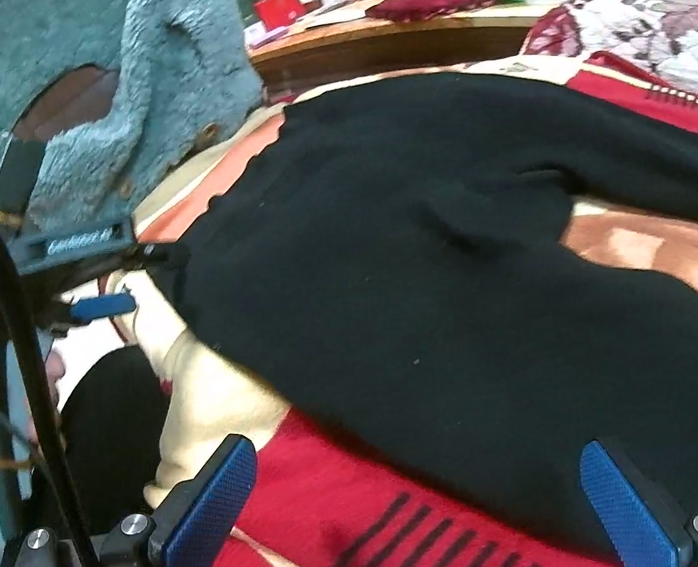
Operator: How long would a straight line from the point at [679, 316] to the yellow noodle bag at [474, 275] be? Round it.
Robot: no yellow noodle bag in this image
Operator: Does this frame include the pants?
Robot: yes
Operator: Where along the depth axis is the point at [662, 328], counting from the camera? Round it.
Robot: ~11 cm
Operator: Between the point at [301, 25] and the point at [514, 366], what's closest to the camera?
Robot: the point at [514, 366]
